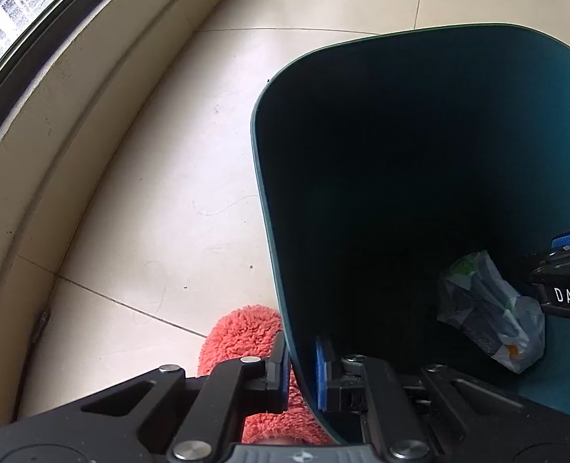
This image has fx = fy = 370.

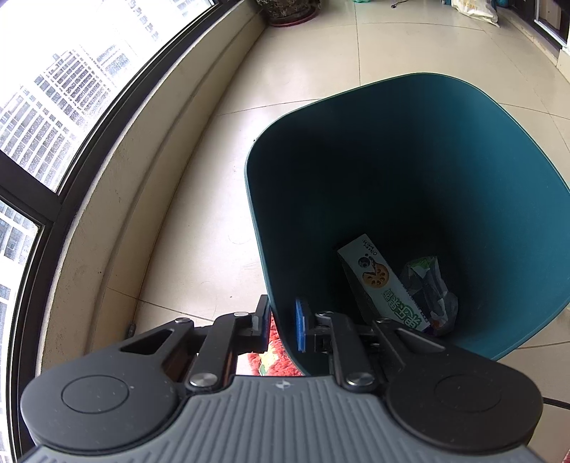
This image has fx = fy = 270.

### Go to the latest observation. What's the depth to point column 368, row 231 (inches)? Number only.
15.0

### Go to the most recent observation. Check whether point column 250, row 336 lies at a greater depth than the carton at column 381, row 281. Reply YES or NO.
NO

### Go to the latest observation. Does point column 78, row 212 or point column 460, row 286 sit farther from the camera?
point column 78, row 212

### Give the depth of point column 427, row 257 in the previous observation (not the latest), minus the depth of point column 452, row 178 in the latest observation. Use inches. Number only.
5.0

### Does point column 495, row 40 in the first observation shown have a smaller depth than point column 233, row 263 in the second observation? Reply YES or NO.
YES

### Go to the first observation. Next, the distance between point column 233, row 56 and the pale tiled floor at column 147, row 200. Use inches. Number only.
12.5

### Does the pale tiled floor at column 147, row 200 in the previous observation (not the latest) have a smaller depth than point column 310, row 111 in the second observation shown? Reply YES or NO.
NO

